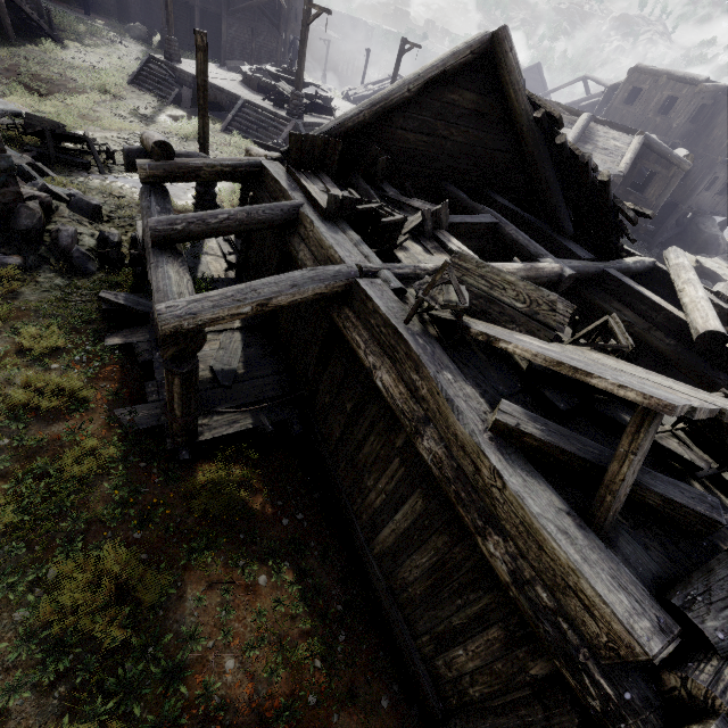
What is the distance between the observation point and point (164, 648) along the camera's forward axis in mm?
4129

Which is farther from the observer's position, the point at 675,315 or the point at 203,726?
the point at 675,315

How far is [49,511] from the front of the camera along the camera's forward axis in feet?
15.2

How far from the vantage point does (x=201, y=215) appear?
5.73m

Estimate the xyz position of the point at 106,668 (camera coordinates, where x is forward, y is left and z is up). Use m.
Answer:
(3.86, 2.73, -3.22)

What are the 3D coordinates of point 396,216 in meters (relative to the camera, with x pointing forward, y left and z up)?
(5.76, -0.51, 2.33)

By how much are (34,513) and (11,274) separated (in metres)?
5.69

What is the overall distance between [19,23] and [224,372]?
34632mm

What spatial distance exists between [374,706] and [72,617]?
11.7ft

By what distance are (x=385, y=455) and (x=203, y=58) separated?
37.4ft

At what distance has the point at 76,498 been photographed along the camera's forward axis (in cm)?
482

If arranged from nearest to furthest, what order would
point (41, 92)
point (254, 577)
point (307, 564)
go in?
point (254, 577), point (307, 564), point (41, 92)

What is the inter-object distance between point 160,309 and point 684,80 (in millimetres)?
30950

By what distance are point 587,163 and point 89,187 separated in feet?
46.7

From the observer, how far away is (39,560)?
430 cm

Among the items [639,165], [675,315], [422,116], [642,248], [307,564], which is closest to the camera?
[307,564]

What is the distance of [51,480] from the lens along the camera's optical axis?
4844 millimetres

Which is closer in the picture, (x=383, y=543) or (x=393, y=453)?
(x=393, y=453)

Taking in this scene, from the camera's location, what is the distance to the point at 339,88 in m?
68.8

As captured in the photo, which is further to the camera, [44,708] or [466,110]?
[466,110]

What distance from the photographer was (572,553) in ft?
8.95

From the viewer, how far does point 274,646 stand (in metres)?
4.44

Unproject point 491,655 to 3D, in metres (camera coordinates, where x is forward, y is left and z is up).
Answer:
(3.45, -1.21, -2.77)
